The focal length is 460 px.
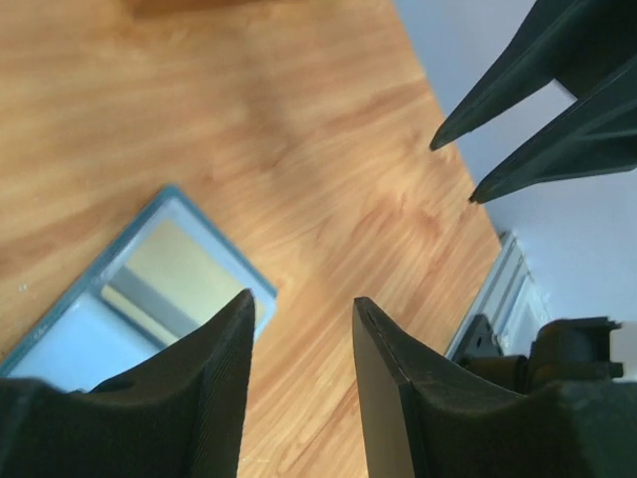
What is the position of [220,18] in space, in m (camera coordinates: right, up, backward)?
(-0.076, 0.171, -0.352)

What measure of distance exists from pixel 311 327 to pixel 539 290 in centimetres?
52.1

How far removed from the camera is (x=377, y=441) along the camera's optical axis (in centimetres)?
9.9

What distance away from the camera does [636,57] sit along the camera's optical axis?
5.73 inches

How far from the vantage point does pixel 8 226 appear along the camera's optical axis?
212mm

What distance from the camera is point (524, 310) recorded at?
65.8cm

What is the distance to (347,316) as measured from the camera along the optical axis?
14.78 inches

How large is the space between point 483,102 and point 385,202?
28.9cm

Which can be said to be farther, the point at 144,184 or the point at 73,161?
the point at 144,184

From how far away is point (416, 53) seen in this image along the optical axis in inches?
25.75

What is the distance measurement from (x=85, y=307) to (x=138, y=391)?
0.17 m

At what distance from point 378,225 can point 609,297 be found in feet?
1.50

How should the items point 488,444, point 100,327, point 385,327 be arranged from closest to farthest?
point 488,444 < point 385,327 < point 100,327

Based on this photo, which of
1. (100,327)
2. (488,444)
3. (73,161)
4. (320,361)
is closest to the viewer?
(488,444)

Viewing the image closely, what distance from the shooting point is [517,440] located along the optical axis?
42mm

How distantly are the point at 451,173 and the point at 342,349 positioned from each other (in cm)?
32.5

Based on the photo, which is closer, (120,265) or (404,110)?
(120,265)

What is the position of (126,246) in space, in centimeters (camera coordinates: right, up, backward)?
(-10.0, -0.4, -23.5)

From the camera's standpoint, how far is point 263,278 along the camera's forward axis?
30.1 centimetres

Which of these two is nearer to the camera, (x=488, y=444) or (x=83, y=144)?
(x=488, y=444)

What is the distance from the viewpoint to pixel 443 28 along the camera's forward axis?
2.049ft

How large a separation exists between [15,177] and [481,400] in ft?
0.78

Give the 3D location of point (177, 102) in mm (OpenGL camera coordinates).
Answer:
(-95, 91, -303)
